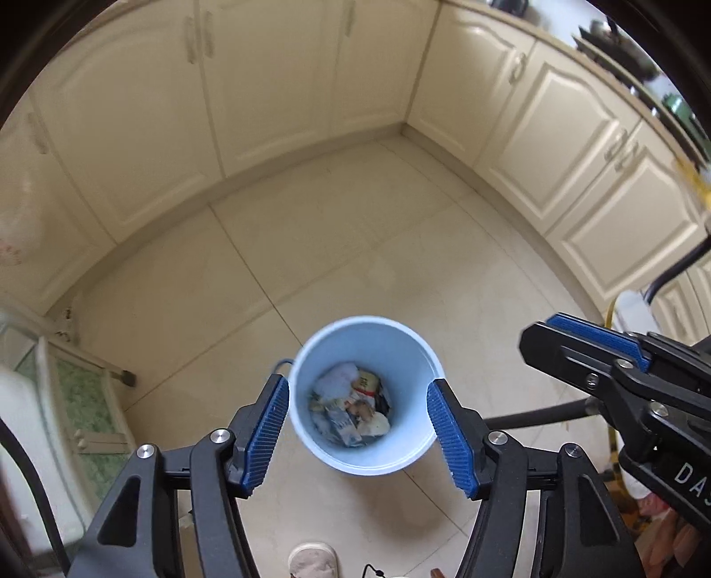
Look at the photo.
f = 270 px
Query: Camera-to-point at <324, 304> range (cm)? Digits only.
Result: 63.6
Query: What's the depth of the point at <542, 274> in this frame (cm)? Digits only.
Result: 78.6
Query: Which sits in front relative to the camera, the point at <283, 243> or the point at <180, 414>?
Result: point at <180, 414>
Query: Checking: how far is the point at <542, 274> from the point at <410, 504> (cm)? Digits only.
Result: 77.5
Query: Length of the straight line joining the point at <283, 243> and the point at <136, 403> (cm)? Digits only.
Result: 52.6
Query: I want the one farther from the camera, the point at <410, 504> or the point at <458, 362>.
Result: point at <458, 362>
